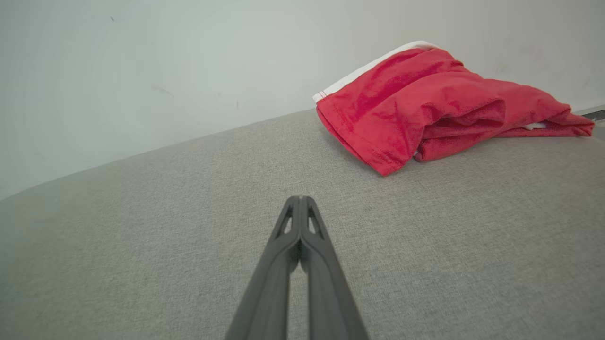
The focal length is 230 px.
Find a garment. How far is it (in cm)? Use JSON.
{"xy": [425, 108], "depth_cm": 20.1}
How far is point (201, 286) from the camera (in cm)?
18.2
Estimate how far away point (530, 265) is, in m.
0.145
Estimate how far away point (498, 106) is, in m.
0.197
